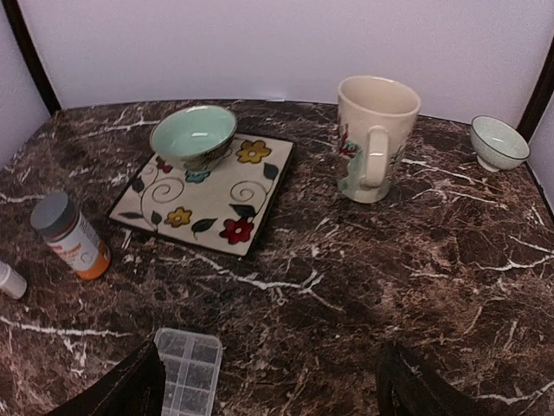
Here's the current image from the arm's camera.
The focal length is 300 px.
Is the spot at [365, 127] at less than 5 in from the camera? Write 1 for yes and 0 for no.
0

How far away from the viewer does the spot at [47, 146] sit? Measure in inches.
21

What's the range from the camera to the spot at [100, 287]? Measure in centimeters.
31

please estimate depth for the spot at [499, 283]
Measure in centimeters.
27

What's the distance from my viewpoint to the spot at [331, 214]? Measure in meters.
0.36

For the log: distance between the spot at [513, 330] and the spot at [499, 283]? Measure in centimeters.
6

